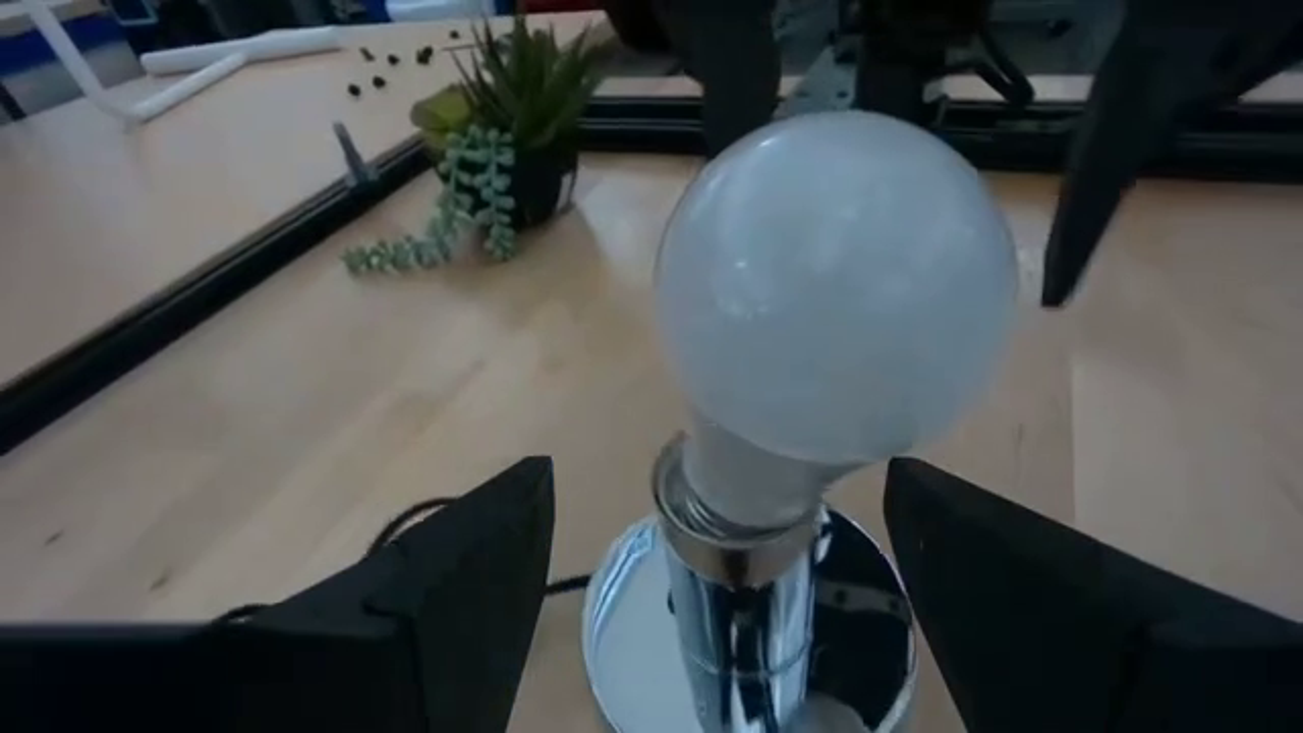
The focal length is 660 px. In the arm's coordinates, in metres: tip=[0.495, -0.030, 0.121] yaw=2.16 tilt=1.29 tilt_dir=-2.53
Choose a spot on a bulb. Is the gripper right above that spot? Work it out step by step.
Bulb: pixel (839, 263)
Spot straight below the gripper: (718, 487)
Gap right in the image ≈ 0.015 m
Gap up in the image ≈ -0.006 m (measured in the arm's xy plane; from this camera angle, the point appears above the landing spot)
Image right, in the arm's axes = (cos(yaw), sin(yaw)) = (cos(2.16), sin(2.16)) = (-0.556, 0.831)
Image up, in the arm's axes = (-sin(yaw), cos(yaw)) = (-0.831, -0.556)
Move = gap right × image right + gap up × image up = 0.015 × (-0.556, 0.831) + (-0.006) × (-0.831, -0.556) = (-0.003, 0.016) m
Target = tip + move = (0.495, -0.030) + (-0.003, 0.016) = (0.492, -0.014) m
Length of the move = √((-0.003)² + 0.016²) = 0.016 m
Lined up (within 0.02 m)? 0.016 < 0.02, so yes
